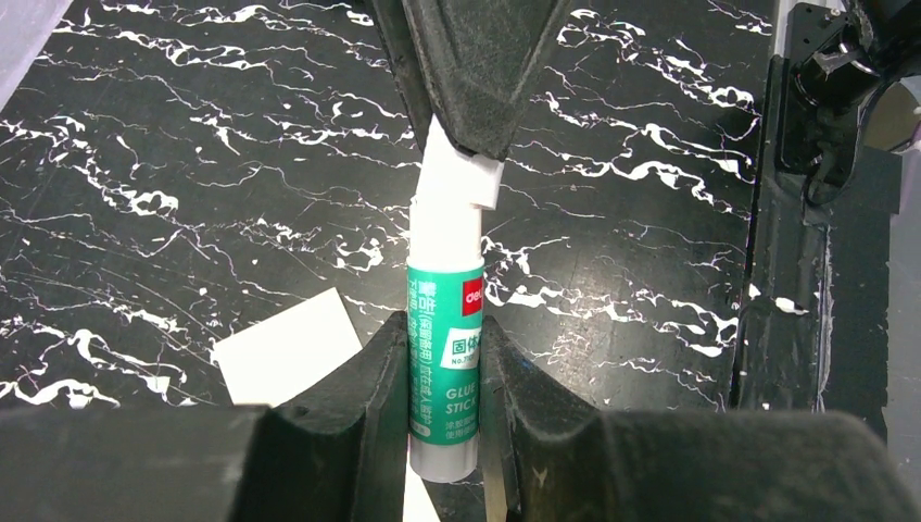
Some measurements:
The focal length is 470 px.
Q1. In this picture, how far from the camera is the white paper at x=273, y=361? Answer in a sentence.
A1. I'd estimate 14.9 in.

